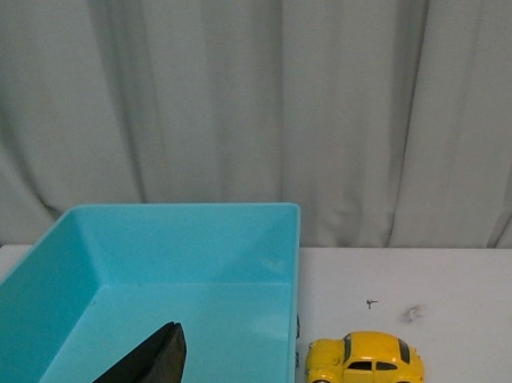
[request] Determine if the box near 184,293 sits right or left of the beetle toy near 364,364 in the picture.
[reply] Left
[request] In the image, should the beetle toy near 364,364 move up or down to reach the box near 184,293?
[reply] Up
